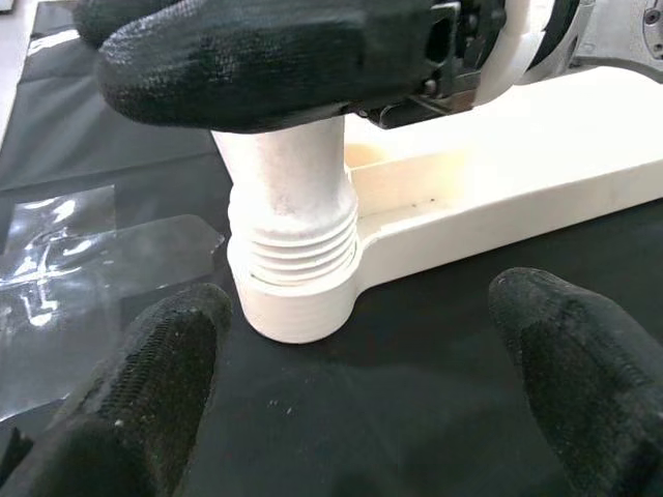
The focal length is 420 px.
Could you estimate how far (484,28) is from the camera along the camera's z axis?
0.101 meters

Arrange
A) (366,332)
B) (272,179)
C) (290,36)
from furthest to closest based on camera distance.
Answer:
(366,332) > (272,179) > (290,36)

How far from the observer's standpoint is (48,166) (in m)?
0.278

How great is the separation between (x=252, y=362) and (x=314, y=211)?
0.071 meters

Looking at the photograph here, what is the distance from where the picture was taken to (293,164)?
13.3 centimetres

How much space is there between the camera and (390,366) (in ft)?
0.577

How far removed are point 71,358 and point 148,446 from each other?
0.141 meters

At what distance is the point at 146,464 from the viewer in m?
0.061

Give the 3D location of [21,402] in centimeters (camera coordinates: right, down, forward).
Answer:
(-12.1, 6.0, 16.1)

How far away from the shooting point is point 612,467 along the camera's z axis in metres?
0.061

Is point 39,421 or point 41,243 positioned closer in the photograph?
point 39,421

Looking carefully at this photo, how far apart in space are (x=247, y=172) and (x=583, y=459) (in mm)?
116

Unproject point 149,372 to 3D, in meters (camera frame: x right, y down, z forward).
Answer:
(-0.029, 0.020, 0.066)

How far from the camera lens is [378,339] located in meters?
0.185

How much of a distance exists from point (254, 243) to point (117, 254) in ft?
0.355

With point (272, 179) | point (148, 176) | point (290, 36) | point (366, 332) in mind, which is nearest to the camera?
point (290, 36)

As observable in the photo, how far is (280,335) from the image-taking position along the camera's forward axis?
0.179 metres

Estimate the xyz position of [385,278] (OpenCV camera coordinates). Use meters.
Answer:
(0.025, 0.015, 0.204)

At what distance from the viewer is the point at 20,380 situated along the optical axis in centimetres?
16.7

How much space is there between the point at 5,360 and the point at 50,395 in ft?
0.096

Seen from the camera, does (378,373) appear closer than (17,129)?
Yes

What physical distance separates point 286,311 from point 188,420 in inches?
3.68

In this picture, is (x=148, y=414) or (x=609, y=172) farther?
(x=609, y=172)
